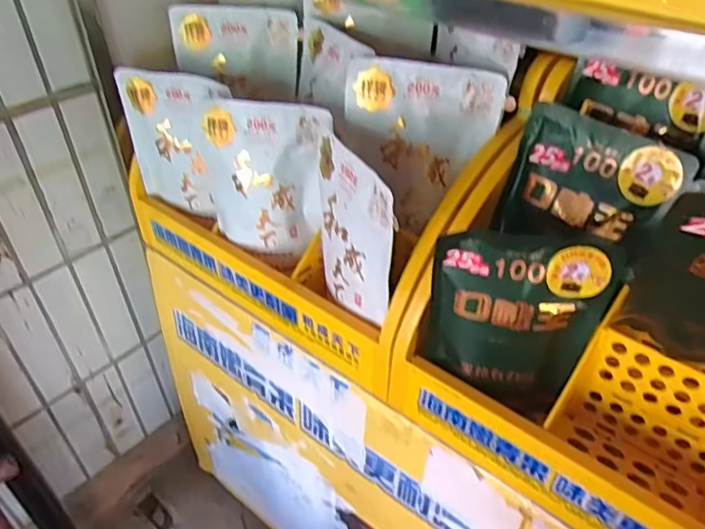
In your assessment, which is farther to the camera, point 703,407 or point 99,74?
point 99,74

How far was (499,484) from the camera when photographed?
627mm

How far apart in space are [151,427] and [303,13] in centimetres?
95.9

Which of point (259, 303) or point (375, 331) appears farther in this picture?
point (259, 303)

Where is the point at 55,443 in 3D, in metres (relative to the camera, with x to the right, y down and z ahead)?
(-0.587, 0.354, 1.125)

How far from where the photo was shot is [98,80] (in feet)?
2.784

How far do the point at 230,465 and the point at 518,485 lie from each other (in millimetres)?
755

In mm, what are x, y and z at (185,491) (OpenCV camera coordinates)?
(-398, 539, 1353)

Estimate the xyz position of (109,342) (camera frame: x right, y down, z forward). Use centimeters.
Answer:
(-48.0, 15.5, 112.6)

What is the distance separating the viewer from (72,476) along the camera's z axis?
1.190 meters

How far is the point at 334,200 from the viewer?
63.9 cm

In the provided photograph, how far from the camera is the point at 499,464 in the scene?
59.8 cm

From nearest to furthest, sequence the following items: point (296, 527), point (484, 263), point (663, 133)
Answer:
point (484, 263) < point (663, 133) < point (296, 527)

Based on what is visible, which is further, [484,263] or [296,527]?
[296,527]

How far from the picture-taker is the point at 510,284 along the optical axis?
1.710 ft

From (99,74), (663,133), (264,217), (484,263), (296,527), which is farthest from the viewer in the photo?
(296,527)

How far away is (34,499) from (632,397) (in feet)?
3.560

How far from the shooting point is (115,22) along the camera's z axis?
2.739ft

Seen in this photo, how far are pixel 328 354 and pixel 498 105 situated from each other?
1.175 feet

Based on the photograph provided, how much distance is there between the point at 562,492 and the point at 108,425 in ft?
3.224

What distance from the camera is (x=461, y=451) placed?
63.2cm

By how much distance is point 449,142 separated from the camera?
65.9 cm

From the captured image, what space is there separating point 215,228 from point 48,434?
61.8 centimetres
